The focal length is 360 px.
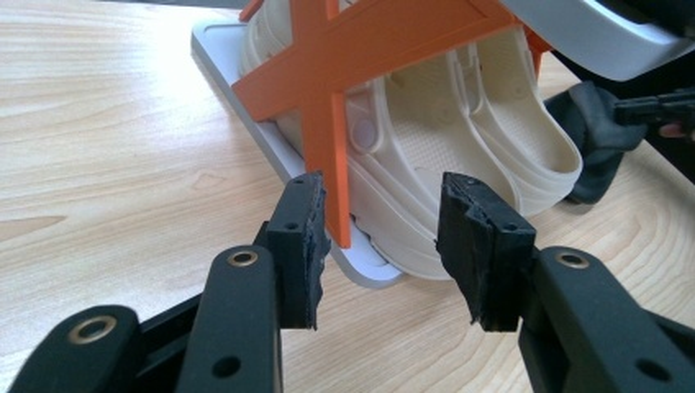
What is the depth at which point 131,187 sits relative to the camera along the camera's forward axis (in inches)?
7.90

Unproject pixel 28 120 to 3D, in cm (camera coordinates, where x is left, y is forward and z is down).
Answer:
(18.2, 20.2, -4.4)

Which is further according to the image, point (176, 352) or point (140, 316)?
point (140, 316)

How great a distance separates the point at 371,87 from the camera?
19.0cm

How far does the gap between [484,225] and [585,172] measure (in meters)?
0.348

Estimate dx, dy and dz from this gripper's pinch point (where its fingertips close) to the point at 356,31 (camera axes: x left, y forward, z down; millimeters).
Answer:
(6, 39, -72)

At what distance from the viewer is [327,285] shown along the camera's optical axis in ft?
0.684

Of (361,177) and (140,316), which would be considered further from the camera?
(361,177)

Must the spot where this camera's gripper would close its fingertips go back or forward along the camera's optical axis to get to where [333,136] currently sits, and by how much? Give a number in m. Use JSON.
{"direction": "forward", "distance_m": 0.072}

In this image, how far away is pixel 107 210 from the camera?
0.188 m

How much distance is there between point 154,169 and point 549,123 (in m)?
0.291

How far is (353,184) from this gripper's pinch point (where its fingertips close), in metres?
0.103

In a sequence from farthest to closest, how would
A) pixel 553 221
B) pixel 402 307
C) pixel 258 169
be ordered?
pixel 553 221, pixel 258 169, pixel 402 307

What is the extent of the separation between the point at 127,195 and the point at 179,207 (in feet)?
0.091

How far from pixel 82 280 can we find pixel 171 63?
17.4 centimetres

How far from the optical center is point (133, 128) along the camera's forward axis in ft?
0.734

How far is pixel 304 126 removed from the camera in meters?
0.201

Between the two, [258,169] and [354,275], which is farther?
[258,169]

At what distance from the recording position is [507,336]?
9.18 inches

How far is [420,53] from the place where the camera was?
0.131 m

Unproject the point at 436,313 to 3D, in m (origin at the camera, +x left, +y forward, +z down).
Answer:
(-0.056, 0.224, 0.074)

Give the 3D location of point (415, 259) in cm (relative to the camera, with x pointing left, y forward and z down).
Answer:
(-3.9, 20.4, 3.6)

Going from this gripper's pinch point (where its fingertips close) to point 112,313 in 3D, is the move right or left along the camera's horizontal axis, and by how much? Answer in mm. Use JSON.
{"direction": "left", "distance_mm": 49}

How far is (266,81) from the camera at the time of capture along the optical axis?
0.217m

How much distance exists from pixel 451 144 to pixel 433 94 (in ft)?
0.128

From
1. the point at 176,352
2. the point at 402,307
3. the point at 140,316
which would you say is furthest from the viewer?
the point at 402,307
